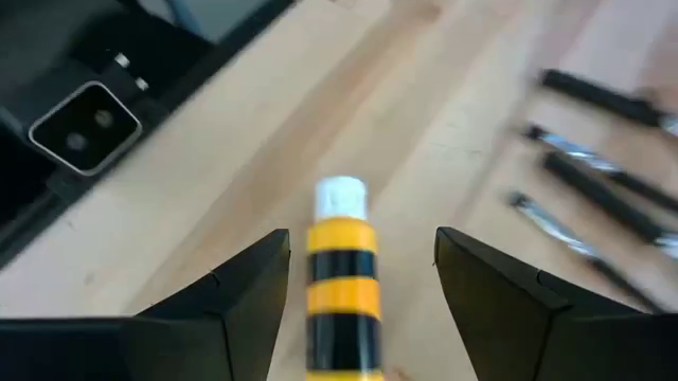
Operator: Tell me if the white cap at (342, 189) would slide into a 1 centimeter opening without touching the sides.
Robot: Nope
